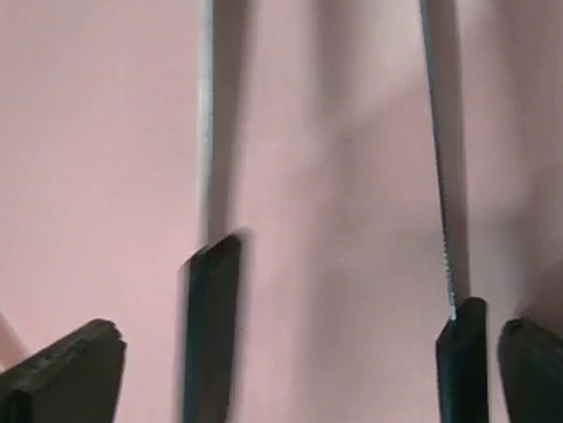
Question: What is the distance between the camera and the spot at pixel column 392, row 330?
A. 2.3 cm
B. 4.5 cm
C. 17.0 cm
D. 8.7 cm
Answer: C

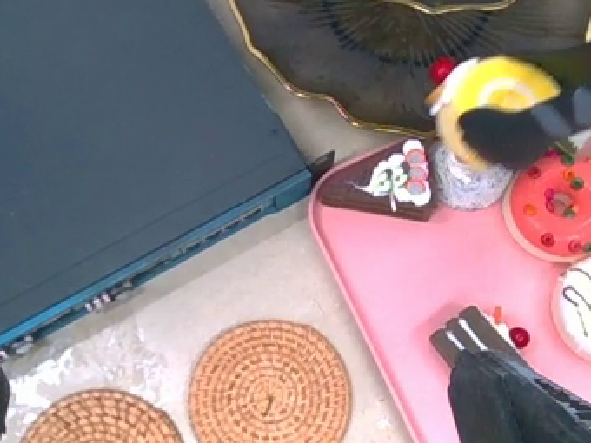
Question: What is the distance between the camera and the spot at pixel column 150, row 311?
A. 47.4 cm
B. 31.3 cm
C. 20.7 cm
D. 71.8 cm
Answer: A

